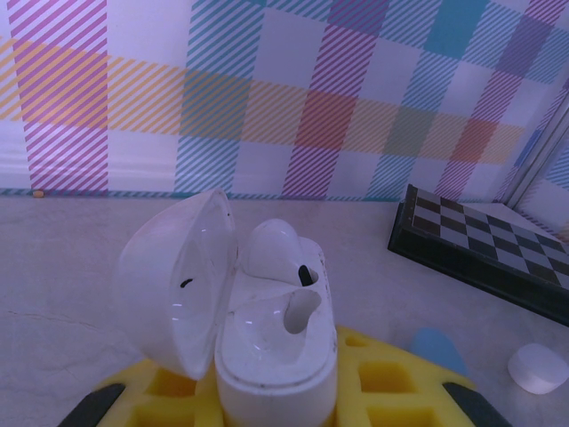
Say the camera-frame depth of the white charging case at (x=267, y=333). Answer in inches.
2.3 inches
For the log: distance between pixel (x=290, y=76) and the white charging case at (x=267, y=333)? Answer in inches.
18.7 inches
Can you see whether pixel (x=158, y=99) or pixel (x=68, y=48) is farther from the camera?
pixel (x=158, y=99)
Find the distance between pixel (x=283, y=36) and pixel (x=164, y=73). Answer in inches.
6.3 inches
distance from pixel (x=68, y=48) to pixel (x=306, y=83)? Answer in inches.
11.6 inches
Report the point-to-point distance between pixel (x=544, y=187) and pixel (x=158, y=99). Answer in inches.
32.9 inches
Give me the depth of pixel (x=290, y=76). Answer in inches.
19.1 inches
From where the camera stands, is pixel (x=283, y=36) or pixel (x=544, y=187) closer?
pixel (x=283, y=36)
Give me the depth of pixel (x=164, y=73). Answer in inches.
16.7 inches
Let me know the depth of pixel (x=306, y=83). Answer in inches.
19.6 inches
